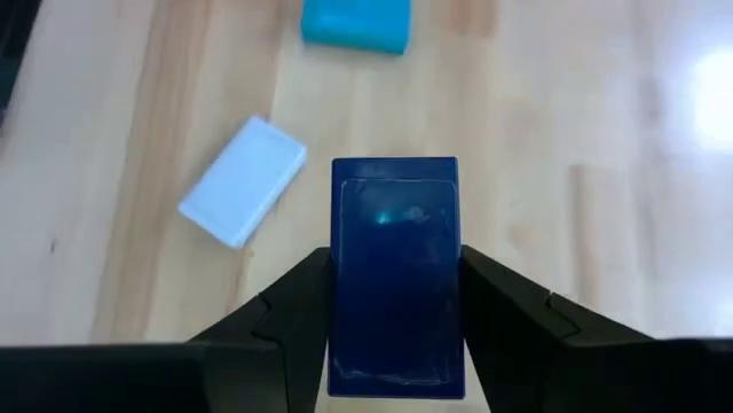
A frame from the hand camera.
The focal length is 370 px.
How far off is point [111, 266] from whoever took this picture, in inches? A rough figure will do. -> 7 inches.
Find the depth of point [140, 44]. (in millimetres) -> 216 millimetres.
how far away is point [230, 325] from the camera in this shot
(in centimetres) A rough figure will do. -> 6 centimetres.
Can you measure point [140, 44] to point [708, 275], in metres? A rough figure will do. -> 0.36 metres.
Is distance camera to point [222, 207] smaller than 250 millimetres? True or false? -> True.
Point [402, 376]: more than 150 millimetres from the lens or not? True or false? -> False.
